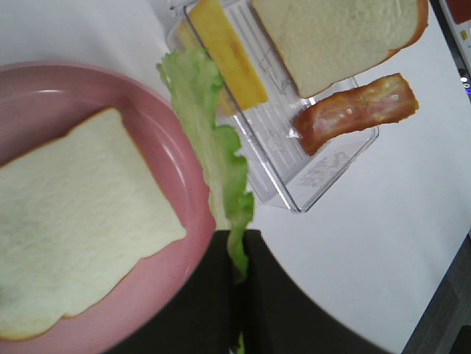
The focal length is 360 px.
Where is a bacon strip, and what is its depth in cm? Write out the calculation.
Location: (386, 99)
Opposite edges: (347, 91), (361, 129)
Span in pixels = √((361 − 347)² + (129 − 91)²) = 40 px
Physical span ≈ 4.0 cm
Distance = focal length × physical span / span in pixels = 360 × 4.0 / 40 = 36.0 cm
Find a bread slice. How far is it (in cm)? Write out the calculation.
Location: (85, 210)
Opposite edges: (21, 156), (101, 298)
Span in pixels = √((101 − 21)² + (298 − 156)²) = 163 px
Physical span ≈ 10.0 cm
Distance = focal length × physical span / span in pixels = 360 × 10.0 / 163 = 22.1 cm
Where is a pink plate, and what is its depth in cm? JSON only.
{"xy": [46, 96], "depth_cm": 24.0}
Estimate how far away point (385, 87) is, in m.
0.332
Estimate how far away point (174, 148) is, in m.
0.281
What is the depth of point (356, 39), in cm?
30.2
